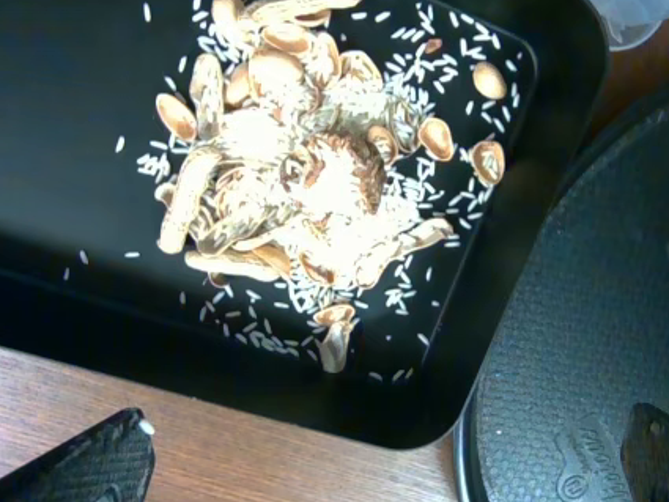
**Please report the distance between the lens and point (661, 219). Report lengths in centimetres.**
about 22.8 centimetres

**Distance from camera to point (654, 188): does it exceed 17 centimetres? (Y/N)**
Y

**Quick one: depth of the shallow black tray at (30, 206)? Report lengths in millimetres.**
about 222 millimetres

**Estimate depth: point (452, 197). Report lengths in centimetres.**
about 22.4 centimetres

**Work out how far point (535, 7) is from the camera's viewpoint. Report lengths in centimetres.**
about 18.7 centimetres

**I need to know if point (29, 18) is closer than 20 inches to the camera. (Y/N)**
Y

